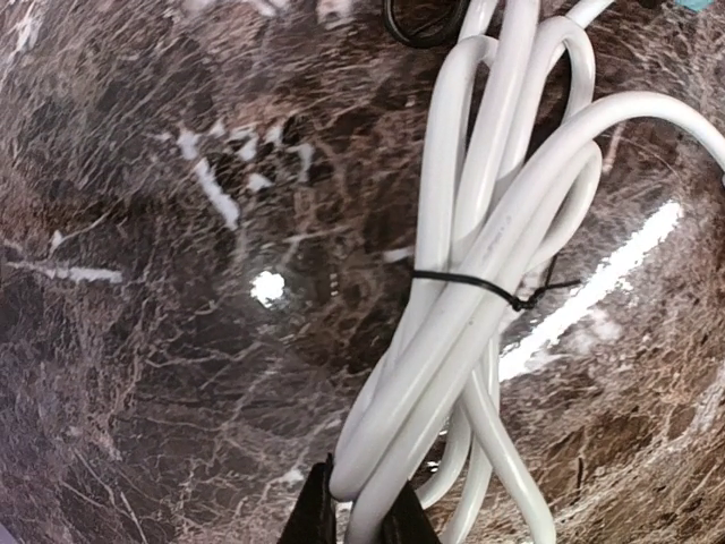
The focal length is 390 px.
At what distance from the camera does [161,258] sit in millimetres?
127

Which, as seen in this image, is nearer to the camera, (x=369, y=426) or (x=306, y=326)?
(x=369, y=426)

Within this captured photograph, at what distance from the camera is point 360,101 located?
0.108 metres

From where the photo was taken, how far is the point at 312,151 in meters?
0.113

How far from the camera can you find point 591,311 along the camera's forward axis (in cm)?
11.0

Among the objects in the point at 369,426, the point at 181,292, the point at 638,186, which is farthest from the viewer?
the point at 181,292

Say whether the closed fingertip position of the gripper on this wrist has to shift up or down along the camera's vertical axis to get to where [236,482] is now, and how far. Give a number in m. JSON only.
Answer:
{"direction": "down", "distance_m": 0.033}

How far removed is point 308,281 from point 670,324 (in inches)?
5.07

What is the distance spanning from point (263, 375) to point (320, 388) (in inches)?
0.80

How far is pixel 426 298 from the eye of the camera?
0.250 ft

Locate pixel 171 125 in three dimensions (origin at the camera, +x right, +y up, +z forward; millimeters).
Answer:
(-62, 51, 117)

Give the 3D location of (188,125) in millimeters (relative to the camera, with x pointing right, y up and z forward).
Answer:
(-55, 50, 116)

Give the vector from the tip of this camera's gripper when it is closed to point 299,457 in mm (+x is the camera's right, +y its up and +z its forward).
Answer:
(-22, -15, 42)

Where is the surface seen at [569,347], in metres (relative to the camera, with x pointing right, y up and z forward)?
(0.071, -0.024, 0.113)

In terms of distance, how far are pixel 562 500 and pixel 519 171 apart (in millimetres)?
133

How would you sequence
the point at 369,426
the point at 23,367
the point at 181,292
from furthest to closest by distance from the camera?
the point at 23,367, the point at 181,292, the point at 369,426

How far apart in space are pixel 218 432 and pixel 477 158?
132 millimetres

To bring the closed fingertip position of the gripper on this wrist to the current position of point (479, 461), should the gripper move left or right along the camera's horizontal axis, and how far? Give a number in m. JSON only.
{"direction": "right", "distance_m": 0.035}

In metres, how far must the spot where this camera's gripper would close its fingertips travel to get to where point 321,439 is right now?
0.042

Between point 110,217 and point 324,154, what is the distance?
0.281 feet

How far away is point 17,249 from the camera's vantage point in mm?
138

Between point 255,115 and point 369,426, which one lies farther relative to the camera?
point 255,115

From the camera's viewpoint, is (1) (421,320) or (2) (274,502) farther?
(2) (274,502)

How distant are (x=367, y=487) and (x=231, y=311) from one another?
0.077 metres

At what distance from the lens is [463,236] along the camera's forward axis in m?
0.075

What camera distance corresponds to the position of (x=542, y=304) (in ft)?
0.367

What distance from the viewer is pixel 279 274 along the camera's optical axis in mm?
121
